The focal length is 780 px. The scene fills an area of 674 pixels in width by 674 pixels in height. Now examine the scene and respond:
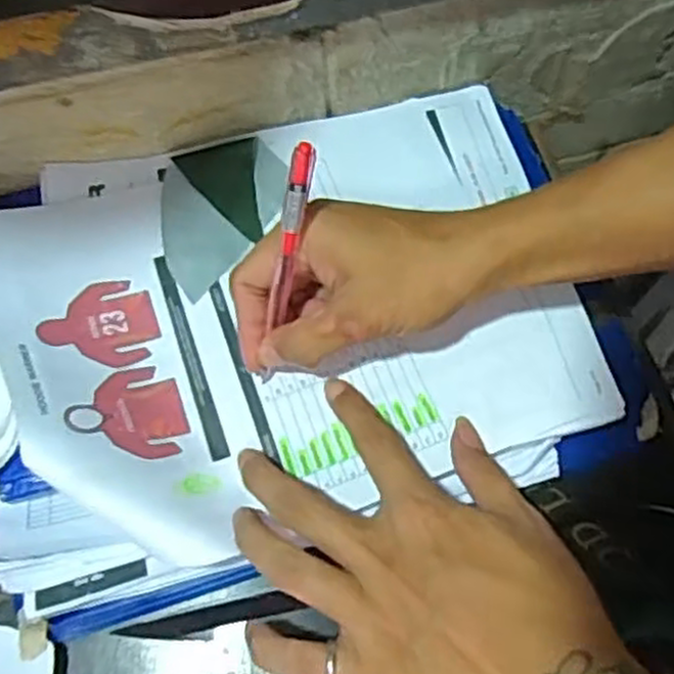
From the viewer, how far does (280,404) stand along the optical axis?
1.383 ft

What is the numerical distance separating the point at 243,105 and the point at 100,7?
12.0 centimetres

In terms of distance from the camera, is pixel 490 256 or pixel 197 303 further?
pixel 197 303

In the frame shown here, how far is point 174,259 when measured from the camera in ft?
1.46

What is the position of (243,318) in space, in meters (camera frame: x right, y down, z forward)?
(-0.047, -0.010, 0.396)

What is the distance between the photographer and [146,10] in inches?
13.58

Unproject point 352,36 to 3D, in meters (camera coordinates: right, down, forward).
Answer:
(0.009, -0.166, 0.410)

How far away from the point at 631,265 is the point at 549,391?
0.302ft

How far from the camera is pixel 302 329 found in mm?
376

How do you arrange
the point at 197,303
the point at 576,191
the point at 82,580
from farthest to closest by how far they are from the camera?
1. the point at 197,303
2. the point at 82,580
3. the point at 576,191

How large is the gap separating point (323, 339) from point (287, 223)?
5.7 cm

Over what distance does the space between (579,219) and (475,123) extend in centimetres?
15.7

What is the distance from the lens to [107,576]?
0.40 m

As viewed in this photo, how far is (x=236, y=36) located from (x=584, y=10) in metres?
0.22

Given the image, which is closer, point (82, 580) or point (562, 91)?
point (82, 580)

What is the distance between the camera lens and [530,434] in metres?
0.41

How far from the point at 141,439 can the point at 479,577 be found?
6.86 inches

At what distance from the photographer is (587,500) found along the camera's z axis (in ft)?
1.42

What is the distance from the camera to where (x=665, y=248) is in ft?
1.12

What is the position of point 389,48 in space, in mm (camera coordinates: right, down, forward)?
(30, -166, 430)

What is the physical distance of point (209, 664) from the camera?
1.342ft

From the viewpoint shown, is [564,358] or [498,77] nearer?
[564,358]

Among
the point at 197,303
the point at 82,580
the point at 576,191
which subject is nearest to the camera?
the point at 576,191
